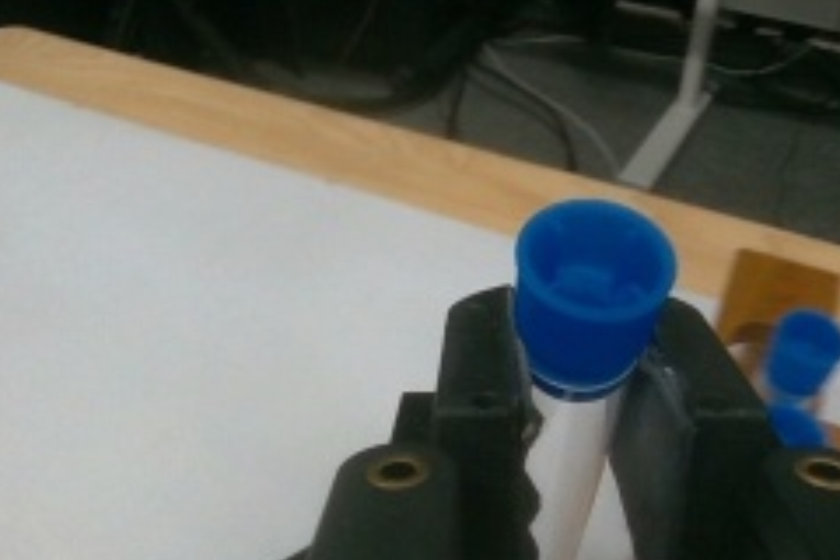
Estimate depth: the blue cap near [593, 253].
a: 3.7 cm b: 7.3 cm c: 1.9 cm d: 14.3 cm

b

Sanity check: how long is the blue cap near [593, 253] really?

1.9 cm

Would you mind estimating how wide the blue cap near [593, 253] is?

1.3 cm

